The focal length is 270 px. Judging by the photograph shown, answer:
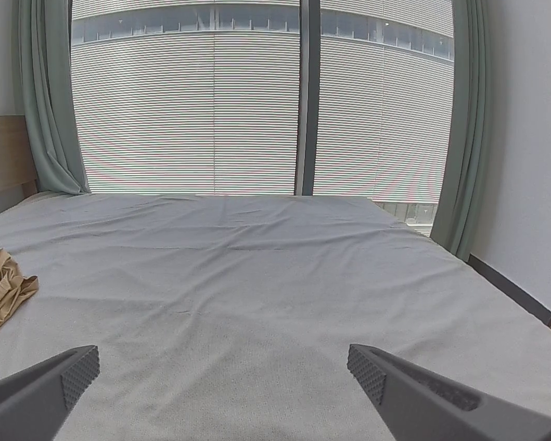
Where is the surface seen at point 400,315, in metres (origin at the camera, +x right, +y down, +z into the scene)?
(0.276, 0.203, 0.560)

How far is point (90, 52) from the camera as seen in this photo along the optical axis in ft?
3.685

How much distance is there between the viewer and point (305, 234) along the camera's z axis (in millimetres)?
973

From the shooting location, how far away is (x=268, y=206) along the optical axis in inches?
49.74

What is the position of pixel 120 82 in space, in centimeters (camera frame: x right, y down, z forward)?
(-83.4, -77.5, 122.6)

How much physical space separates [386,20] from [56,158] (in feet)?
6.704

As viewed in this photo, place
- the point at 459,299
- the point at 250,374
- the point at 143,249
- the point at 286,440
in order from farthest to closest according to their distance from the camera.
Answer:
the point at 143,249
the point at 459,299
the point at 250,374
the point at 286,440

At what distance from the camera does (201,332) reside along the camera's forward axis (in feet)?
1.524

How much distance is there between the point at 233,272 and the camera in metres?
0.682

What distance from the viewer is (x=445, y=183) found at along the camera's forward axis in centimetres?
154.1

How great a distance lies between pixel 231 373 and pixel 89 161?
148.7 cm

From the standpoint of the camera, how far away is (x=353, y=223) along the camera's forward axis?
3.680 feet

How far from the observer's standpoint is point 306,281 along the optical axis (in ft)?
2.219

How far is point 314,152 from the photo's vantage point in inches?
57.87

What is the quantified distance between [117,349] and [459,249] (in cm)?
186.3

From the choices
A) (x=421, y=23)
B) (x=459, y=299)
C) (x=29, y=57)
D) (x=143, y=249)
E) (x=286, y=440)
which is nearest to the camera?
(x=286, y=440)

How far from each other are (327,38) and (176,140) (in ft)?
3.326

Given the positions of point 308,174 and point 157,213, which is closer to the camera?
point 157,213

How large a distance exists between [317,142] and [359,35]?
0.663 meters

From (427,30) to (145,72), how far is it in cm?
170.2

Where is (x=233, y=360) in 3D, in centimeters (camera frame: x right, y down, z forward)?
(-6.2, 23.1, 41.5)

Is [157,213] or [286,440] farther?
[157,213]
